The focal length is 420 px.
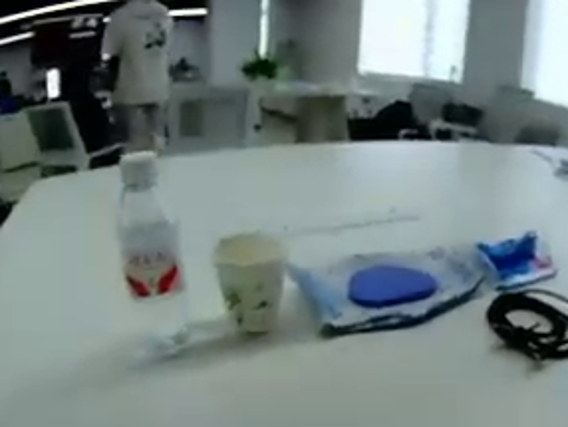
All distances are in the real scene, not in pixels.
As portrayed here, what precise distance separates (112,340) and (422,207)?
1.846ft

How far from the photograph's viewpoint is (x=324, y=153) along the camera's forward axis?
1.118 metres

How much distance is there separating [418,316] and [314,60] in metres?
5.630

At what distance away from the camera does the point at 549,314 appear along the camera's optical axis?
392mm

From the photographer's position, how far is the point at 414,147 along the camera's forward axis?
1.235 meters

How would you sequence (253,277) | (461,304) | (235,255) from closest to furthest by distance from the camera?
(253,277) < (235,255) < (461,304)

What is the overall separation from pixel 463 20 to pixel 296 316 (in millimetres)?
3501

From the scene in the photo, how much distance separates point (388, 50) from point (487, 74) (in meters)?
1.423

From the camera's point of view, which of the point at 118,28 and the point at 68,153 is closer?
the point at 68,153

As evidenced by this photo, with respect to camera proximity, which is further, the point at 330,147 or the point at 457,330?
the point at 330,147

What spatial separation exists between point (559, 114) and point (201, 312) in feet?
9.104

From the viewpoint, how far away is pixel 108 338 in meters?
0.384

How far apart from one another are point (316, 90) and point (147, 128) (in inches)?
59.62

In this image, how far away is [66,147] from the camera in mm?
2128

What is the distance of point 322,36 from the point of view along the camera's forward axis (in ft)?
17.361

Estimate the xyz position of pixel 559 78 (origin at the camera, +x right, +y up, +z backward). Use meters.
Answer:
(1.782, 0.993, -2.304)

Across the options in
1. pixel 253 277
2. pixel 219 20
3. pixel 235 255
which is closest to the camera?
pixel 253 277

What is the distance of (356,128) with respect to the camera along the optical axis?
2.852 meters

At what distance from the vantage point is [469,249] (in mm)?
534

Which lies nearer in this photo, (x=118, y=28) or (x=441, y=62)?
(x=118, y=28)

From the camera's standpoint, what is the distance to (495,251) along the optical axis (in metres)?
0.496

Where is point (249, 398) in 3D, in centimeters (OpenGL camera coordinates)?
(-3.0, -14.4, -31.0)

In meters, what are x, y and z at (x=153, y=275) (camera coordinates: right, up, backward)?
(-0.106, -0.047, -0.329)
